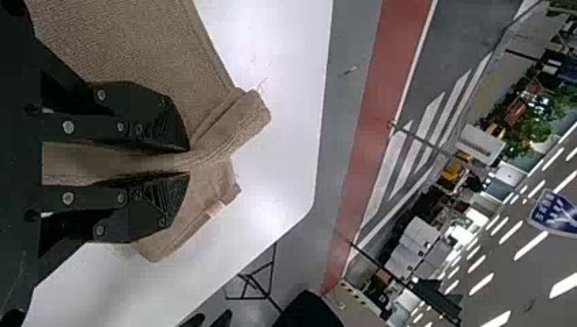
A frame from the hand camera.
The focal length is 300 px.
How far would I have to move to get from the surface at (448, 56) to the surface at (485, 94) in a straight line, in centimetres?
Best guess: 416.7 centimetres.

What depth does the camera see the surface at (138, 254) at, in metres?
Roughly 0.429 metres from the viewpoint.

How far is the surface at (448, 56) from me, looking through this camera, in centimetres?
Somewhere near 368.1 centimetres.

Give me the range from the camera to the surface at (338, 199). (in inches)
141.2 inches from the camera.

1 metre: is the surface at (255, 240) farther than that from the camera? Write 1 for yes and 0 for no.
0

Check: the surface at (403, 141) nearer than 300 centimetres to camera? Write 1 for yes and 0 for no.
0

